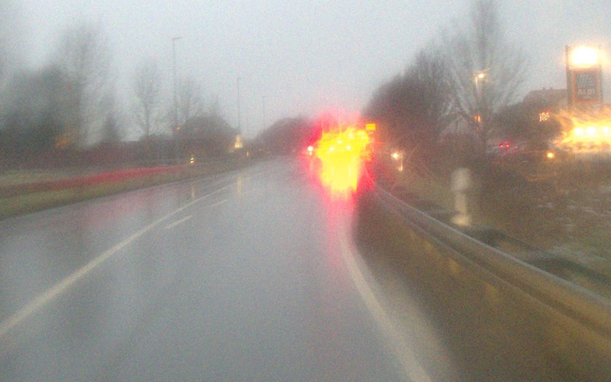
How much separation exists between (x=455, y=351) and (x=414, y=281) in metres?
3.44

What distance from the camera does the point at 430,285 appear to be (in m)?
10.0

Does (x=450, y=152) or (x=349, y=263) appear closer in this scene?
(x=450, y=152)

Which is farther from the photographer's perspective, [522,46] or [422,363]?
[522,46]

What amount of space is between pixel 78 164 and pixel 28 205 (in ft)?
54.3

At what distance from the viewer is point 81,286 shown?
9.73 metres

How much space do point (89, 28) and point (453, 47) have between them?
70.3 feet

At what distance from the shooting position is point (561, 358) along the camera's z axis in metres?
6.60

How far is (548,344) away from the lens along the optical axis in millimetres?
7402

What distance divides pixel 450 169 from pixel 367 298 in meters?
1.65

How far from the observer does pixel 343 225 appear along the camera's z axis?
17.0m

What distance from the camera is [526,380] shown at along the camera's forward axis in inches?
252

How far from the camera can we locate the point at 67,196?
28.4m

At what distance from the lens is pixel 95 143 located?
4098cm

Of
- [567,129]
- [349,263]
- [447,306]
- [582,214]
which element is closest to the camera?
[447,306]

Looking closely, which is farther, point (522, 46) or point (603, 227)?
point (522, 46)

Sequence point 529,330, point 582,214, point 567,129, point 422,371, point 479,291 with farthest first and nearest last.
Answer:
1. point 567,129
2. point 582,214
3. point 479,291
4. point 529,330
5. point 422,371

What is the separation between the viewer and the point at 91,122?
40.4 metres

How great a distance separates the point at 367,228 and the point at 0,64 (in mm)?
15124

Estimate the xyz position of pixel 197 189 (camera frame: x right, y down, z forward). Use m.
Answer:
(-6.47, -0.11, 52.50)

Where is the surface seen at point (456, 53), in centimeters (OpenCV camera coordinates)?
(413, -359, 2428)

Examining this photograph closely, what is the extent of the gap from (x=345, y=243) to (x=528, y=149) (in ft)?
20.6

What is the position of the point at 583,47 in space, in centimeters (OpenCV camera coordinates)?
(1969, -971, 6341)
